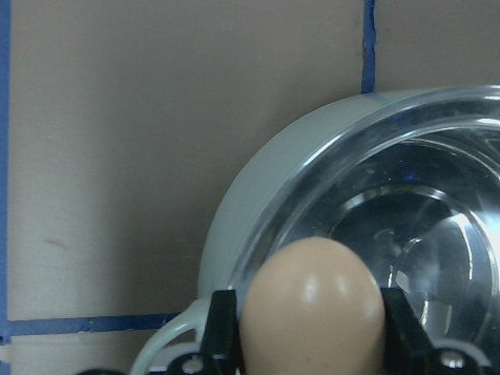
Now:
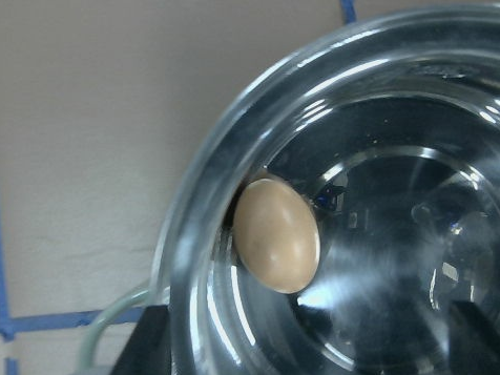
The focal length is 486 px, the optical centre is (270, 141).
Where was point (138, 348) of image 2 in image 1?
on the gripper
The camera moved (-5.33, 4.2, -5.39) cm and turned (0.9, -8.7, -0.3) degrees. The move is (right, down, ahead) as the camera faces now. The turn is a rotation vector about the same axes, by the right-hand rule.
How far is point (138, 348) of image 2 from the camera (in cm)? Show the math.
In image 1: it moves with the camera, so can't triangulate
Depth ≈ 12.2 cm
